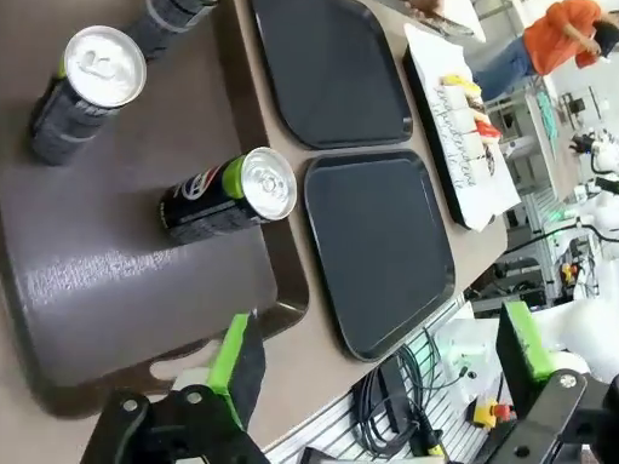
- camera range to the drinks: 28.7 centimetres
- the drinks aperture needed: 4.7 centimetres
